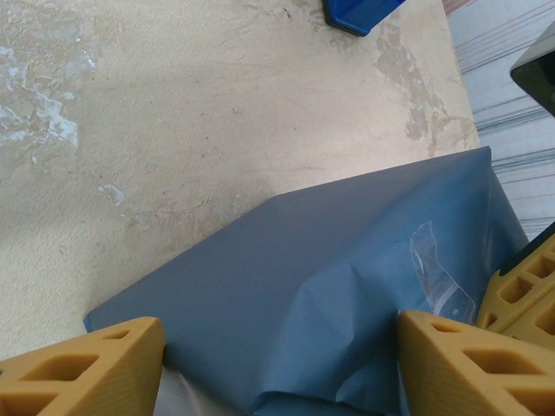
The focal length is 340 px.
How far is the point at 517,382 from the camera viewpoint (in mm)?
58

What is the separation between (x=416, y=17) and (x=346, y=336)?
0.51 meters

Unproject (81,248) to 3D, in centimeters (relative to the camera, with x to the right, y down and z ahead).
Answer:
(-10.2, 2.2, 17.8)

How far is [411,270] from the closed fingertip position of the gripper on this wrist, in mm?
44

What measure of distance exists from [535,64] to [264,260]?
0.12m

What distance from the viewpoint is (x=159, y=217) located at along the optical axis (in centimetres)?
20.5

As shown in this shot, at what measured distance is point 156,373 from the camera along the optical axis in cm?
9.0

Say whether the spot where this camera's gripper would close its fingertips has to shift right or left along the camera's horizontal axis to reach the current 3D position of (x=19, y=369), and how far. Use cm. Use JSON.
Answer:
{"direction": "left", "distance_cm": 5.1}

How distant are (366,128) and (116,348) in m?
0.33

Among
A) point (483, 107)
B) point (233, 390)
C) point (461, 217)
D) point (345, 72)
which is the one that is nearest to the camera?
point (233, 390)

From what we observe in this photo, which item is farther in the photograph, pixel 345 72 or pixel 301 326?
pixel 345 72

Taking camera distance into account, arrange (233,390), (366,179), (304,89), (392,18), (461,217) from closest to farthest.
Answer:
(233,390), (461,217), (366,179), (304,89), (392,18)

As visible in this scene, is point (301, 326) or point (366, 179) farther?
point (366, 179)

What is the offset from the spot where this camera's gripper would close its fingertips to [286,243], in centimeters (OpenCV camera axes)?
(0.4, -2.0, 3.4)

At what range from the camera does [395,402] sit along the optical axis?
0.295 ft

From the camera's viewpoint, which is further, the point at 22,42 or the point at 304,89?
the point at 304,89

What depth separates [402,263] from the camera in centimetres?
10.0

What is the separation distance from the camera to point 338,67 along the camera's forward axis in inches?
13.22

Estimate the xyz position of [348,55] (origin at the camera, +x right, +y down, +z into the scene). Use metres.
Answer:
(0.077, -0.156, 0.349)

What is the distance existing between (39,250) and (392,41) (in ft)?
1.38

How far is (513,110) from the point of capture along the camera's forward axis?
563mm

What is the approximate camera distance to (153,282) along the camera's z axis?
0.541 feet

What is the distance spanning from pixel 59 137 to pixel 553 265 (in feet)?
0.75

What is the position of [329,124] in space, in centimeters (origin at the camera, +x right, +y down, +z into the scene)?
(5.2, -7.6, 31.7)

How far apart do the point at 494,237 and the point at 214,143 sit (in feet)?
0.57

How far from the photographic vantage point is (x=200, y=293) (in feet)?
0.39

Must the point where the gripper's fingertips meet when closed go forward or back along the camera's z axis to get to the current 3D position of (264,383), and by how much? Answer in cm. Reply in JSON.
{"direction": "back", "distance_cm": 2.7}
